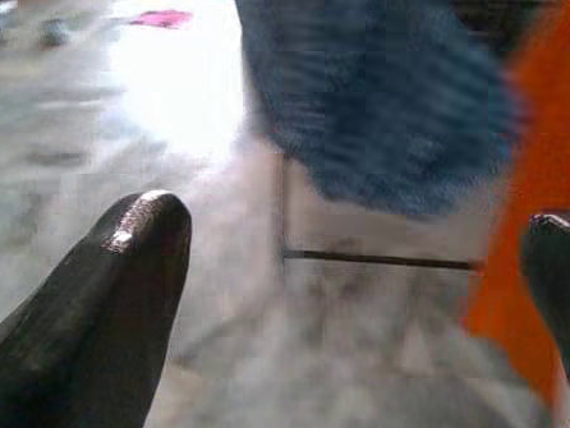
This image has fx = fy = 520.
the spot at (343,340) compared to the spot at (136,392), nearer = spot at (136,392)
range the spot at (230,389) to the spot at (136,392) (centimeters) = 87.9
camera-to-spot at (377,316) distance (centimeters) = 101.6
camera depth of the spot at (230,389) (centimeters) = 91.2
the spot at (180,395) distance to camera (centimeters) = 90.7
the spot at (533,410) depth from viewpoint (centimeters) = 87.3
